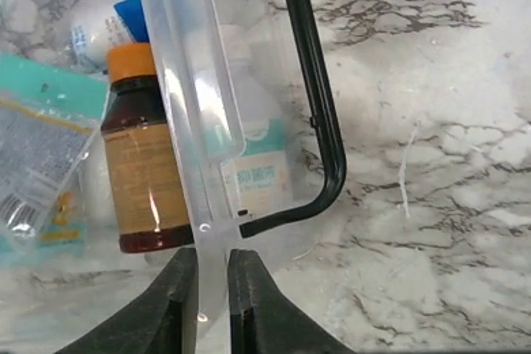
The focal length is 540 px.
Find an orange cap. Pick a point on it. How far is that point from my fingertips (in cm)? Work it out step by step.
Where the fingertips would meet: pixel (214, 259), depth ≈ 14.9 cm
Orange cap: pixel (130, 63), depth ≈ 25.3 cm
Forward = object depth - fingertip depth = 25.3 - 14.9 = 10.4 cm
Right of the fingertips ≈ -4.5 cm
Down from the fingertips ≈ -7.9 cm
Straight-line distance = √(forward² + right² + down²) = √(10.4² + (-4.5)² + (-7.9)²) = 13.8 cm
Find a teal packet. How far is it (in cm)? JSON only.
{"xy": [33, 150], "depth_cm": 27.7}
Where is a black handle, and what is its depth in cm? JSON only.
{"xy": [316, 82], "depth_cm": 18.0}
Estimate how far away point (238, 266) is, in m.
0.126
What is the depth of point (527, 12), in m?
0.217
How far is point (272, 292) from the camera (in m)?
0.108
